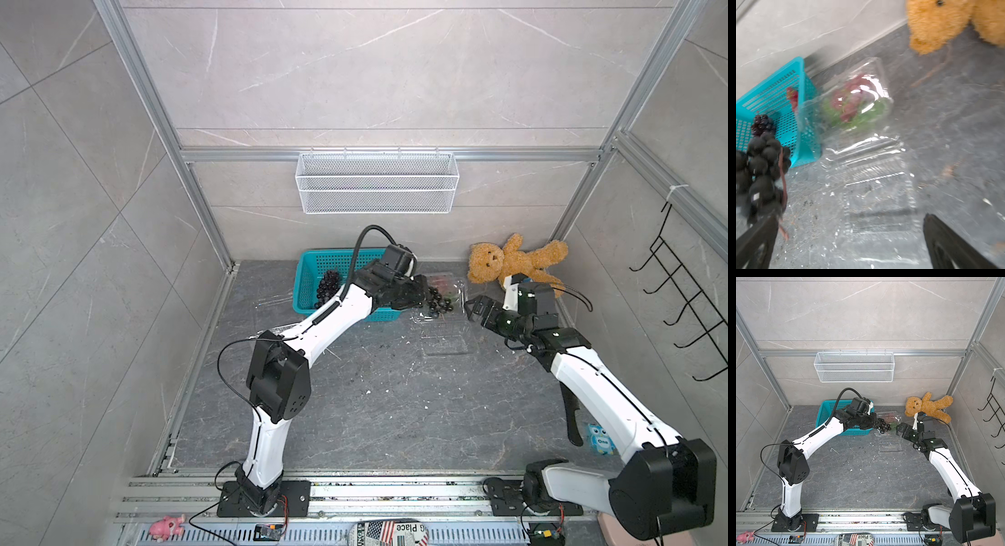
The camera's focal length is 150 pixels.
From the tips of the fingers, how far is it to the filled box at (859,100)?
approx. 23 cm
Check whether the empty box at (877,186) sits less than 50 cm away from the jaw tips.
yes
